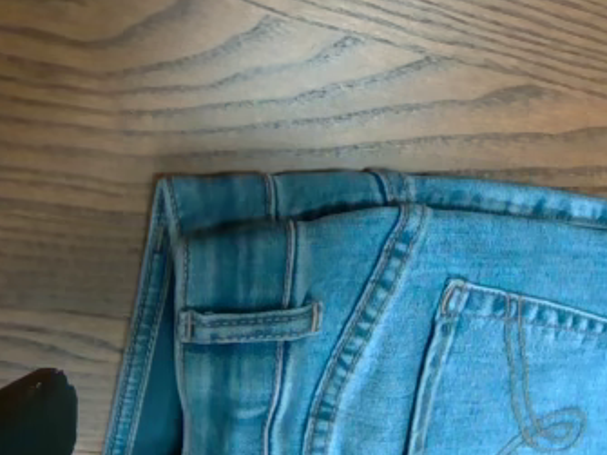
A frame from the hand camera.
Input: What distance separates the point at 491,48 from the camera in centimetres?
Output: 23.2
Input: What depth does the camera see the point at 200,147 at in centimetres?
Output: 22.0
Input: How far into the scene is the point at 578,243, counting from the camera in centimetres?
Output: 24.4
